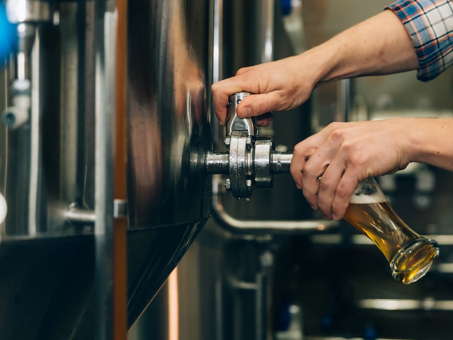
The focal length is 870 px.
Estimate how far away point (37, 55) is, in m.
0.798
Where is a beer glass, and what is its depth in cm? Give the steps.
Pixel: (390, 233)
Endpoints: (354, 190), (425, 273)
Size in pixels = sqrt((425 - 354)^2 + (273 - 190)^2) = 109 px
Physical size ≈ 11.5 cm
Distance from the camera = focal length * physical size / size in pixels = 870 * 11.5 / 109 = 91.8 cm
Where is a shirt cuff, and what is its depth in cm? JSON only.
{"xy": [432, 28], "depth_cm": 111.8}
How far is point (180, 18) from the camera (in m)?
0.910
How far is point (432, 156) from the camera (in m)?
0.980
